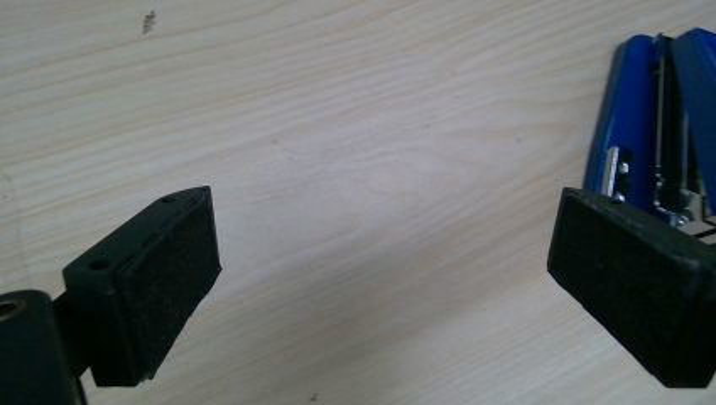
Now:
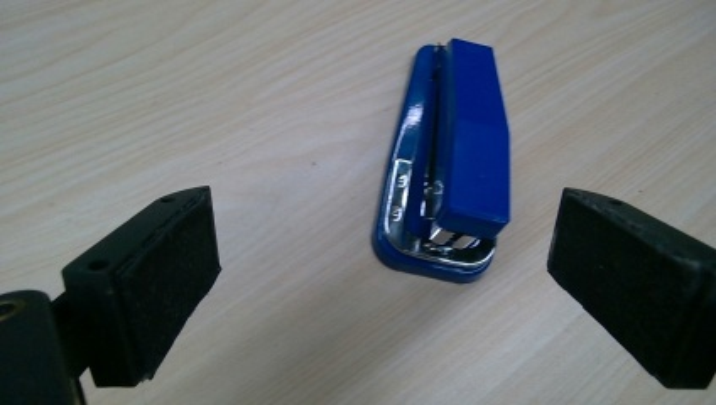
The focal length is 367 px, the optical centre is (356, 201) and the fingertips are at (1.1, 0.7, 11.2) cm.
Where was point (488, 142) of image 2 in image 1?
out of view
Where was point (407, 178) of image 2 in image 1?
[625, 166]
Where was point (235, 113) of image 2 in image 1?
[441, 80]
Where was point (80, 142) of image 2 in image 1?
[297, 87]
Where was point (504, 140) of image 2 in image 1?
out of view
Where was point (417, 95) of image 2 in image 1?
[630, 84]
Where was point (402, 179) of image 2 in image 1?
[623, 166]
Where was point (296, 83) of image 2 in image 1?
[499, 58]
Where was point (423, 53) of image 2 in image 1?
[634, 42]
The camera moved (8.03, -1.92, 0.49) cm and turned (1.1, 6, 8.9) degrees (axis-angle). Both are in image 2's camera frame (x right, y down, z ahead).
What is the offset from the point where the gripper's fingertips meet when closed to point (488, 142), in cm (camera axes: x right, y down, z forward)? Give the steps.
Match in image 1: out of view, so can't triangulate
Depth by eye ≈ 14.3 cm
Right of the camera = (x - centre x) * depth / focal length = (488 - 356) * 14.3 / 367 = 5.1 cm
Down from the camera = (y - centre y) * depth / focal length = (142 - 201) * 14.3 / 367 = -2.3 cm
Offset = (right, down, depth) - fingertips = (5.1, -2.3, 14.3) - (1.1, 0.7, 11.2) = (4.0, -3.0, 3.1) cm
Would closing now pinch that exact spot? no
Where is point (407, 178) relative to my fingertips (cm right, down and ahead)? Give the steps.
Match in image 1: (625, 166)
Lens distortion: small
Without the rotation = (625, 166) rotated by (-1.1, -6, -8.9) degrees = (562, 140)
Disparity in x = 562 - 407 = 155 px
Pixels from centre = 562 - 356 = 206 px
Depth = (focal length * move right - pixels from centre * move ahead) / disparity = (367 * 8.03 - 206 * 0.49) / 155 = (2947.01 - 100.94) / 155 = 2846.07 / 155 = 18.4 cm
Right of the camera = (x - centre x) * depth / focal length = (407 - 356) * 18.4 / 367 = 2.6 cm
Down from the camera = (y - centre y) * depth / focal length = (178 - 201) * 18.4 / 367 = -1.2 cm
Offset = (right, down, depth) - fingertips = (2.6, -1.2, 18.4) - (1.1, 0.7, 11.2) = (1.5, -1.9, 7.2) cm
Would closing now pinch that exact spot? no
